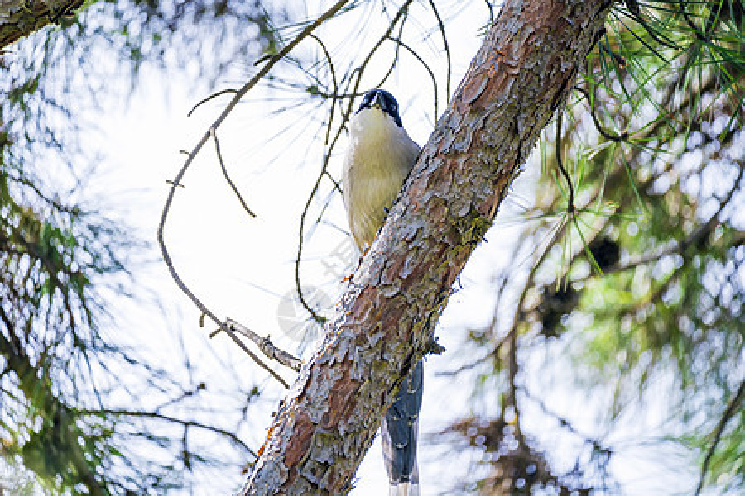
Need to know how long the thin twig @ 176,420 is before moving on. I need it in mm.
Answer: 161mm.
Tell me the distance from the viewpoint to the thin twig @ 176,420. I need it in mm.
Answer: 1119mm.
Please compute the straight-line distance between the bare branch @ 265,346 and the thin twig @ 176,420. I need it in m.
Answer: 0.15m.
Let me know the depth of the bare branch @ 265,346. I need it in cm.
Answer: 102cm.
